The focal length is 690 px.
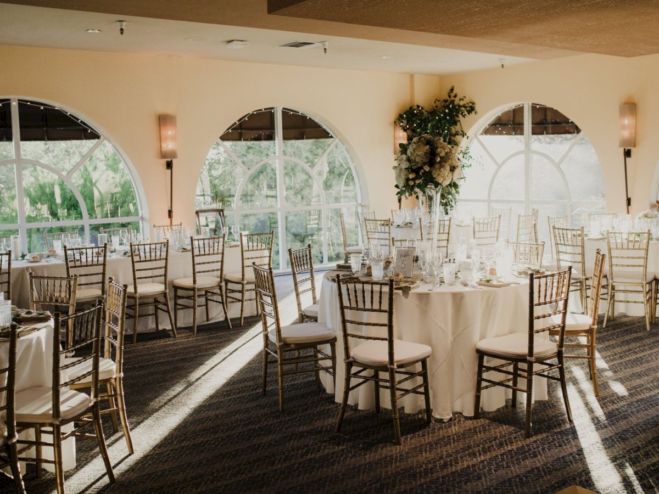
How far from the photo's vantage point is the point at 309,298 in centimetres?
945

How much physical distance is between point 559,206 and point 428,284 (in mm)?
6559

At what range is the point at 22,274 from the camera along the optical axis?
7133 mm

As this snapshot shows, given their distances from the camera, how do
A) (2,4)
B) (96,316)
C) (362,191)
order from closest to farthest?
(96,316) → (2,4) → (362,191)

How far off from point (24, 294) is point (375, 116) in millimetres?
6671

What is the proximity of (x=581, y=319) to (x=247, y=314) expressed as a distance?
4242 millimetres

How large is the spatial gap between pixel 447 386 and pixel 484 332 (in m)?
0.46

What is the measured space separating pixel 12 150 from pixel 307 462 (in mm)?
6539

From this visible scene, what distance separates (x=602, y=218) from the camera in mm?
8570

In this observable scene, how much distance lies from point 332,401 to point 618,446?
2.02m

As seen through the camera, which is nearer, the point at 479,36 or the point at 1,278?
the point at 479,36

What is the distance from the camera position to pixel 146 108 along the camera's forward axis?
9.48 metres

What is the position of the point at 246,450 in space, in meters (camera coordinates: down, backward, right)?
(1.31, -4.43, -0.53)

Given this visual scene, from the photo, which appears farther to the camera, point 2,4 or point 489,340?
point 2,4

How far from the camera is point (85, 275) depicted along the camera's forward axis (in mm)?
7051

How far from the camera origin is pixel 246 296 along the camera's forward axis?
8297 millimetres

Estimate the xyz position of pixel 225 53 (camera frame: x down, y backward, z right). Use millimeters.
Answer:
(-2623, -9328, -1402)

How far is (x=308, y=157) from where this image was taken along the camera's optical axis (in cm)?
1141

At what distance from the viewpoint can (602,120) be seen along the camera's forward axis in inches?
390

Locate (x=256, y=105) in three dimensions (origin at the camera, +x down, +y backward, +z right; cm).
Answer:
(-216, -1052, -112)

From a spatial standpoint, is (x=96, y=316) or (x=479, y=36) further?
(x=479, y=36)

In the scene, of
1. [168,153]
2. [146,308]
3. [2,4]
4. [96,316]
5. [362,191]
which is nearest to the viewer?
[96,316]

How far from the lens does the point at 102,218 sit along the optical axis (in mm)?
9523
